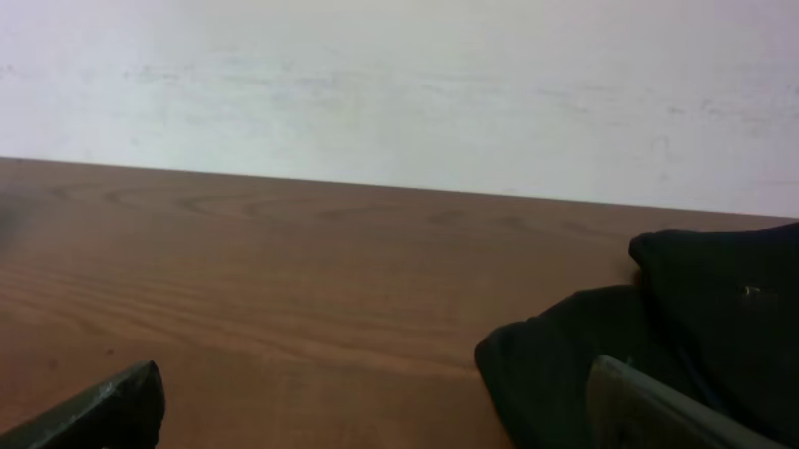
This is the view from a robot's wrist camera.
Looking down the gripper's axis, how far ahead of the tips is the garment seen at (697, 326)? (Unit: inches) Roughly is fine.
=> 8 inches.
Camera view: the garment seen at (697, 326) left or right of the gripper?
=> Right.
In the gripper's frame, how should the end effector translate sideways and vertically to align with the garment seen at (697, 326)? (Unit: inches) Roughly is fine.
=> 10 inches right / 5 inches down.
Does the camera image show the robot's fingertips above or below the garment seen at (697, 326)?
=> Below.
